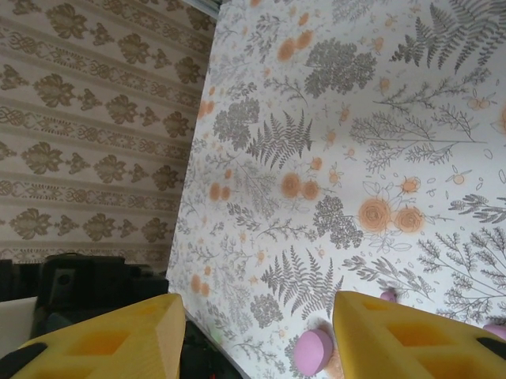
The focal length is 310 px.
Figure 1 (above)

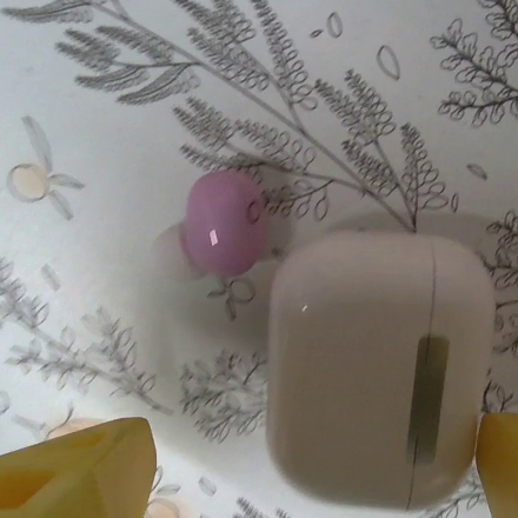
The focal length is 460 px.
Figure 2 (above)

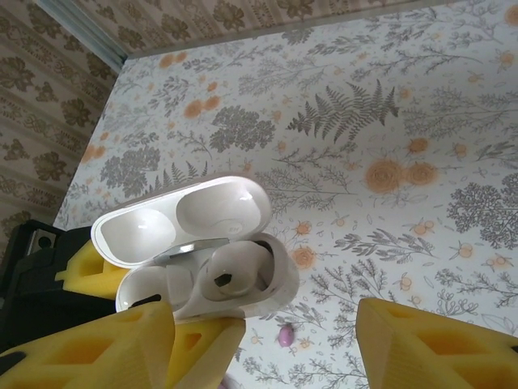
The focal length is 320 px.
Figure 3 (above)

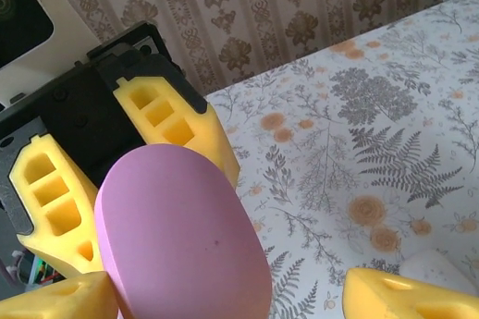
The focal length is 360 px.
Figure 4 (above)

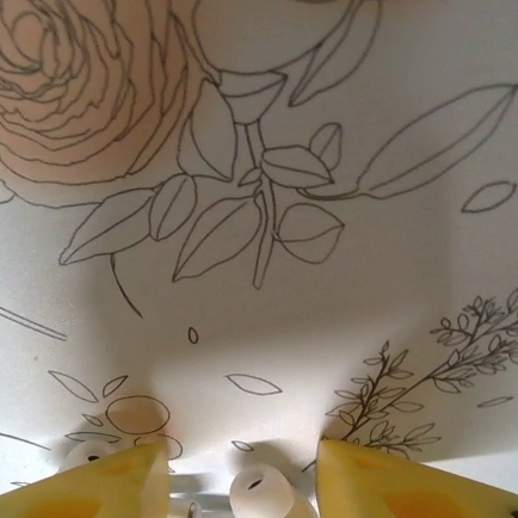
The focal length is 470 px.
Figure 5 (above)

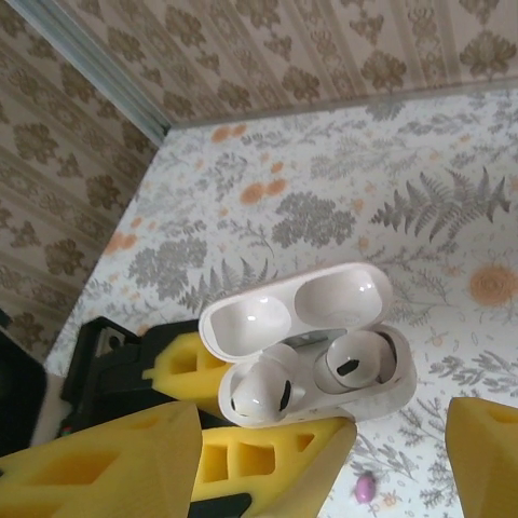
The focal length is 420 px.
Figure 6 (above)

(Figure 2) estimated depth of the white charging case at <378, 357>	8.5 cm
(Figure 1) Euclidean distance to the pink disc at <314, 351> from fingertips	34.3 cm
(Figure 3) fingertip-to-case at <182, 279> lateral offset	2.6 cm left
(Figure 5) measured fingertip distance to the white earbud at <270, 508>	1.0 cm
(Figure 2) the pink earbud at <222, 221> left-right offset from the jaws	1.8 cm left
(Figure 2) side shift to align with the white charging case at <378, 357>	1.1 cm right
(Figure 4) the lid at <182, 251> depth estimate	9.3 cm
